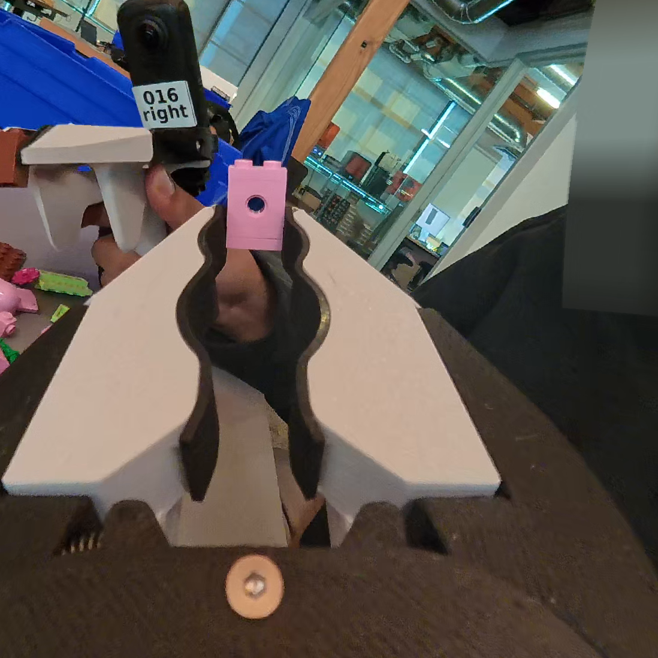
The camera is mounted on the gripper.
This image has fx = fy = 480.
farther from camera (the spot at pixel (533, 87) vs the spot at pixel (242, 501)): The spot at pixel (533, 87).
distance between the spot at pixel (63, 296) and the spot at pixel (533, 87): 4.878 m.
camera-to-spot at pixel (649, 414) distance: 0.257 m.
